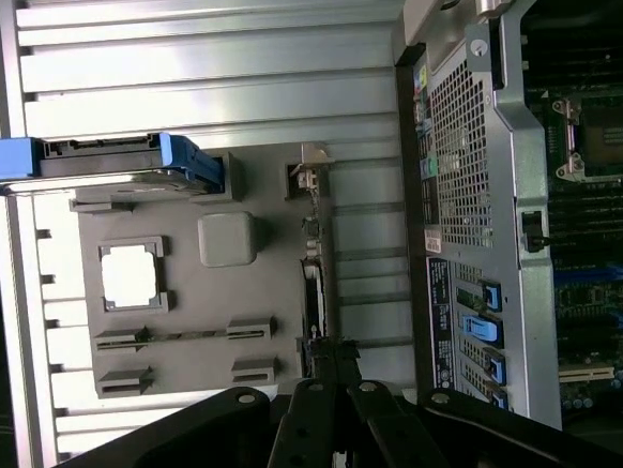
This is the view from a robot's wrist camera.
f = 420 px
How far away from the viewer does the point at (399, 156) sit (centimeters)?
The camera is 37 centimeters from the point at (399, 156).
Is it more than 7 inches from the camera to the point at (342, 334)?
Yes
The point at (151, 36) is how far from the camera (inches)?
Roughly 14 inches.
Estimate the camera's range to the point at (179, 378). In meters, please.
0.36 meters from the camera.
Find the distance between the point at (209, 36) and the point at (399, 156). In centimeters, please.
~20 centimeters
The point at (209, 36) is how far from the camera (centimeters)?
It's roughly 36 centimeters from the lens.
